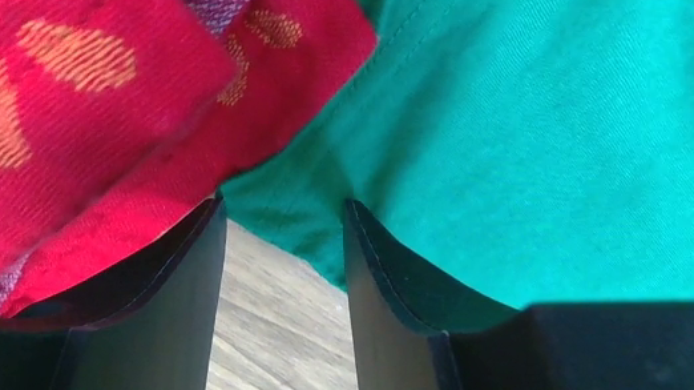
**What is the distance that the fingertips are from the red printed cloth located at column 36, row 51, in centimeters? Digits only.**
9.1

